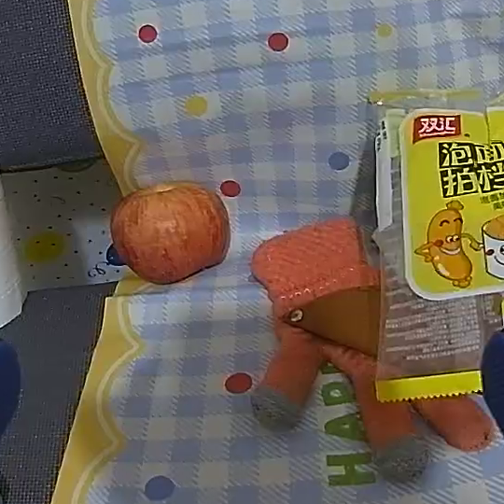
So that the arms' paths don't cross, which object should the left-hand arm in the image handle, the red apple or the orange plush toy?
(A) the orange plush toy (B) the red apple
B
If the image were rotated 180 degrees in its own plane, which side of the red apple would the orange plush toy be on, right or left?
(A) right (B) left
B
